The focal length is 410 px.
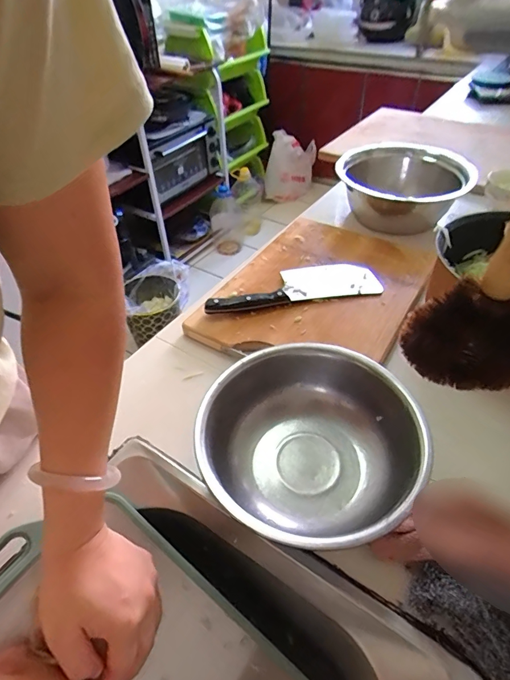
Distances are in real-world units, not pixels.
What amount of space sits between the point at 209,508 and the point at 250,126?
96.63 inches

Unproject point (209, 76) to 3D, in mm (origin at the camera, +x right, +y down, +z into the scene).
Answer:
(-209, -1214, 1871)

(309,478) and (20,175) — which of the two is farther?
(309,478)

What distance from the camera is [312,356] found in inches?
19.28

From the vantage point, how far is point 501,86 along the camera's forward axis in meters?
1.77

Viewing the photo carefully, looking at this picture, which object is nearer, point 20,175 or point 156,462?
point 20,175

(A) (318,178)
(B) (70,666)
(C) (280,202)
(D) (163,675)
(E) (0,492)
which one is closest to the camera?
(B) (70,666)

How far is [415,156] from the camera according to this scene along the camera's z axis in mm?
882

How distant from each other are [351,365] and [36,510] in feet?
1.27

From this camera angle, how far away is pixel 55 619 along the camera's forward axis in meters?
0.29

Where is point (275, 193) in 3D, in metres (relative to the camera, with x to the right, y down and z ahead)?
(0.118, -0.859, 2.379)

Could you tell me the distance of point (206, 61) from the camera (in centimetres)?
184.7

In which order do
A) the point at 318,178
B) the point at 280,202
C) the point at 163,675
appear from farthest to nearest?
the point at 318,178
the point at 280,202
the point at 163,675

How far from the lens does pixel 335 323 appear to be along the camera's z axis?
0.60 meters

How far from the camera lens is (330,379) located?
48.4cm

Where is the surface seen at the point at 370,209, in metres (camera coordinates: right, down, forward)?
(0.232, -0.262, 0.816)

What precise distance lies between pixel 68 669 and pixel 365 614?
0.24m

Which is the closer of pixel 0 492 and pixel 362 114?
pixel 0 492

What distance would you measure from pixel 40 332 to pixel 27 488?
0.24m

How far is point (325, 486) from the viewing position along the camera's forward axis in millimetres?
444

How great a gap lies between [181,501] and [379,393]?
248 millimetres

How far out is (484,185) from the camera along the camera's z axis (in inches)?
34.89

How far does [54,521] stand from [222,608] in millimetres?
221
